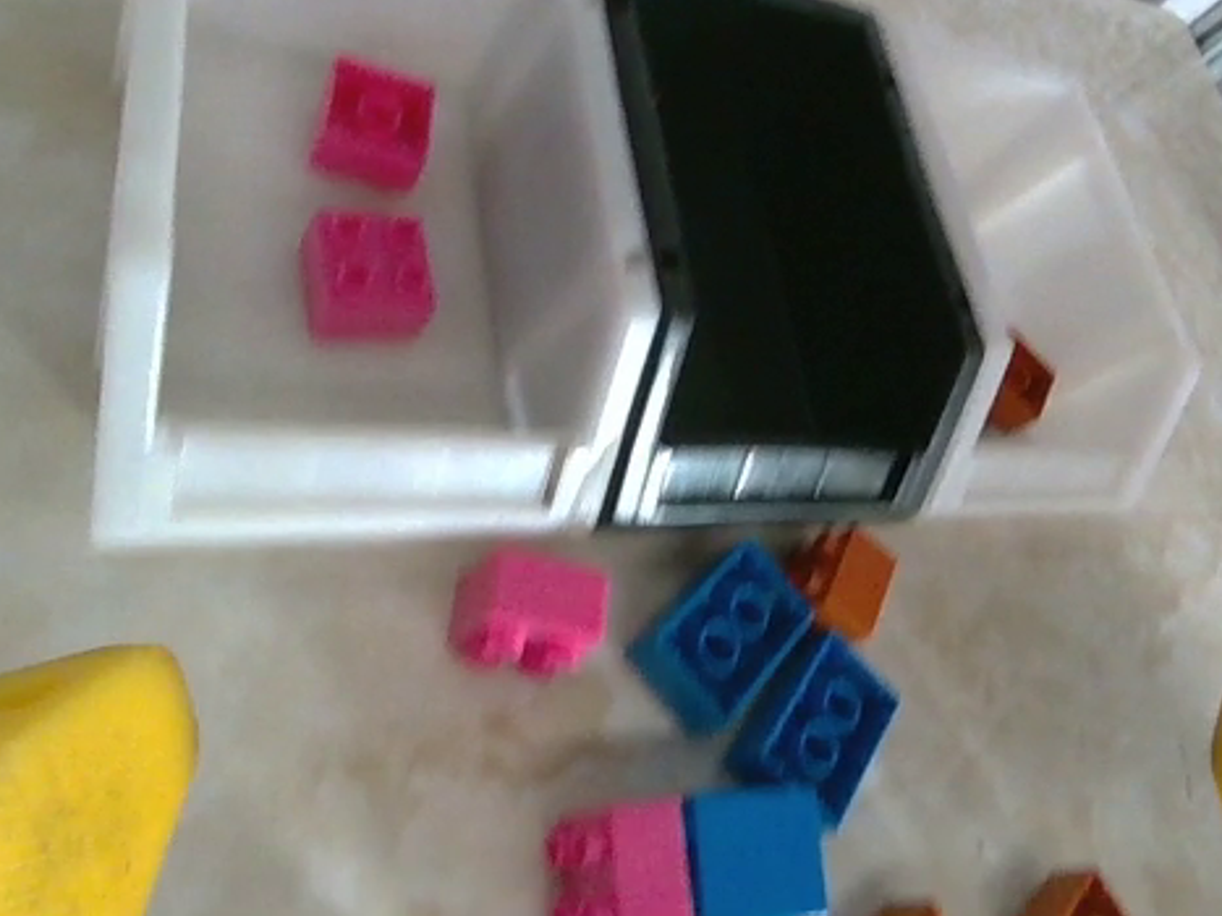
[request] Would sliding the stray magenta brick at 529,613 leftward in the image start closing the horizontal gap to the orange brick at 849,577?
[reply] no
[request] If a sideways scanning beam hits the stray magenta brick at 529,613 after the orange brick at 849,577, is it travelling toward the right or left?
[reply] left
